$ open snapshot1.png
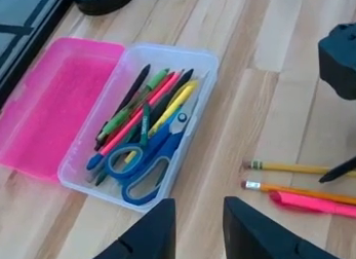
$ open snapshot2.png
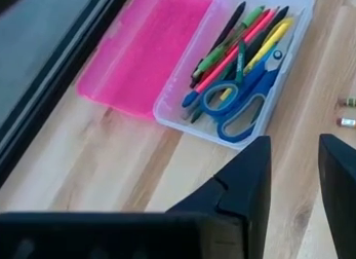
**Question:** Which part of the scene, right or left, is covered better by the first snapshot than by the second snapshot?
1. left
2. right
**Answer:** 2

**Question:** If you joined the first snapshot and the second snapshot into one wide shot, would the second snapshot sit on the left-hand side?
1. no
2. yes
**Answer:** 2

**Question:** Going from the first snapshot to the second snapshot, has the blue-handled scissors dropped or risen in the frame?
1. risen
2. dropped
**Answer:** 1

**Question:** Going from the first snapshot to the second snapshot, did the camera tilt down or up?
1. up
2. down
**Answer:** 2

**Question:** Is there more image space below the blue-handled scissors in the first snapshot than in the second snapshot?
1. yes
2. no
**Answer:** 2

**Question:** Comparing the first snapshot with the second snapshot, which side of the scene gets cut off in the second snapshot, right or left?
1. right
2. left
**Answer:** 1

